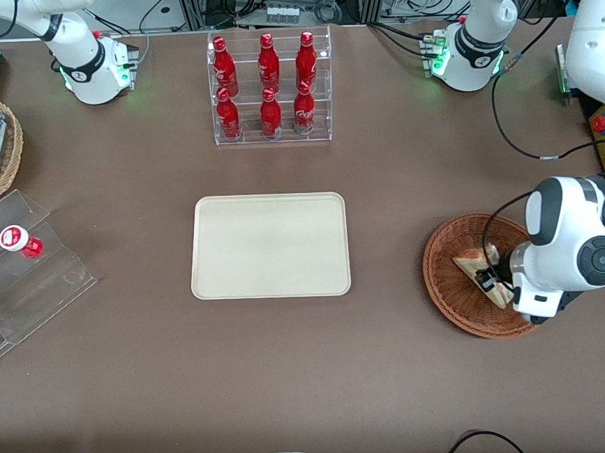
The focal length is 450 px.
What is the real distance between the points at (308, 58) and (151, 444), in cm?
93.8
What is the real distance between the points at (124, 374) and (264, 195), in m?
0.537
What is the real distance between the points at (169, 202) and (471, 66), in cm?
88.3
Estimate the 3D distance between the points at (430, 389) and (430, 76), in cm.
84.1
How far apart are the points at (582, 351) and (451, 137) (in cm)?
59.0
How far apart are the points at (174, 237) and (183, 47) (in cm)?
61.3
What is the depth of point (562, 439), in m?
0.934
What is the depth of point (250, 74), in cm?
130.7
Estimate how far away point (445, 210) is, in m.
1.132
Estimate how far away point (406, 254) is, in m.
1.099
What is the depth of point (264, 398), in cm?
99.0
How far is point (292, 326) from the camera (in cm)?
104.4
